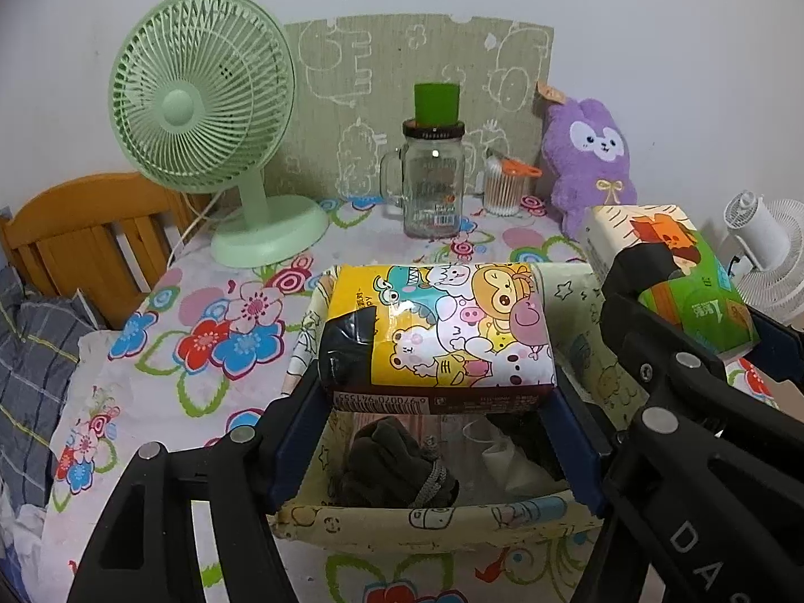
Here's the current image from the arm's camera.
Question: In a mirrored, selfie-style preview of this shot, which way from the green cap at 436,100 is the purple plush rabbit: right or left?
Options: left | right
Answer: left

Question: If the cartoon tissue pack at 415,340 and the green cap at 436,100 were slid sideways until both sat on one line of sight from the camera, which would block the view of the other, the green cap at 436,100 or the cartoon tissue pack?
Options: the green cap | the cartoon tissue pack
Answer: the cartoon tissue pack

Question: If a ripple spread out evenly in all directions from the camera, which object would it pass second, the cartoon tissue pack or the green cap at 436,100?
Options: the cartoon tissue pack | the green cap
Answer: the green cap

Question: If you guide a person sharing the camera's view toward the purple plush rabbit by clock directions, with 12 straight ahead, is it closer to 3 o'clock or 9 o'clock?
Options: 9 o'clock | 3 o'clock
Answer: 3 o'clock

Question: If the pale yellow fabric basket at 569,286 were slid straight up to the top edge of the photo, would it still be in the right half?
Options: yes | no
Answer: yes

